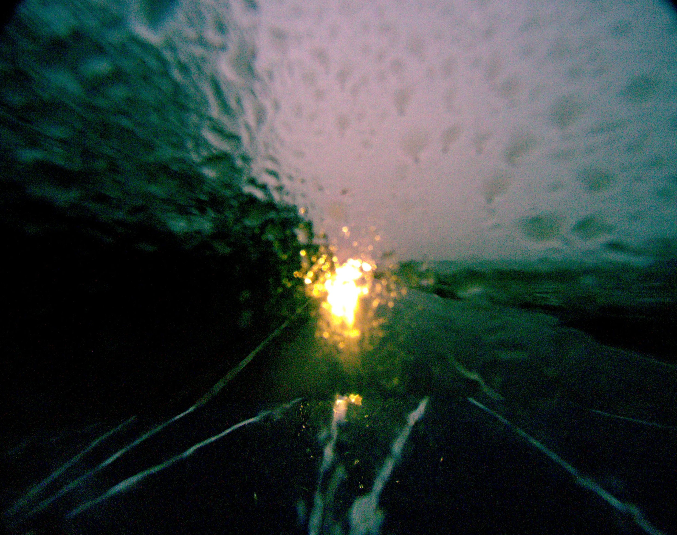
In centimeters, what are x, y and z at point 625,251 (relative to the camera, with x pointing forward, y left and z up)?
(785, -917, 52)

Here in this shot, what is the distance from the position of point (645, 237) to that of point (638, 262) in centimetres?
78

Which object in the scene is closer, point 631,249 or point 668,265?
point 668,265

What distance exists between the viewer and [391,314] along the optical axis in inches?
351

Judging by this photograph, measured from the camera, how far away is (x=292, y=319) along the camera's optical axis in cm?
863

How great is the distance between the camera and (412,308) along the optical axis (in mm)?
10370

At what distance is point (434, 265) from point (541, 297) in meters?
24.7

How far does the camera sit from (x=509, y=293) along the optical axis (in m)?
24.6

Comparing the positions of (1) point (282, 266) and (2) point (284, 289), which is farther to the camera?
(1) point (282, 266)

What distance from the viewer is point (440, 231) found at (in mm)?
2487

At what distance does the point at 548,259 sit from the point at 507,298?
22.8 meters

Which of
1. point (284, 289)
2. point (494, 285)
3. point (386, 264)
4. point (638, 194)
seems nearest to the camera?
point (386, 264)

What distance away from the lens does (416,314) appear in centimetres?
883

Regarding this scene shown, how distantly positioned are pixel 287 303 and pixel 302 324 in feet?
21.2

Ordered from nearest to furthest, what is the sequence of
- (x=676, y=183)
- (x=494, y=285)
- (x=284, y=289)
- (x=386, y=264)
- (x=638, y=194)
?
(x=386, y=264), (x=676, y=183), (x=638, y=194), (x=284, y=289), (x=494, y=285)

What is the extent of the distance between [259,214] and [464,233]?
16.9 meters

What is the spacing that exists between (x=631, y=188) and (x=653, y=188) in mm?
431

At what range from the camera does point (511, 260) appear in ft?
6.62

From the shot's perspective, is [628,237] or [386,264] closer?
[386,264]

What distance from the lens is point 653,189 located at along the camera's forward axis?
7259 millimetres

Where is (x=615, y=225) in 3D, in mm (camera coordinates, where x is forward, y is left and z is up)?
(7999, -9001, 1351)

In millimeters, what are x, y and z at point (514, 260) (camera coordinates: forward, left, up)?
(2122, -1512, 60)

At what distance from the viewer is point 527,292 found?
2575 centimetres
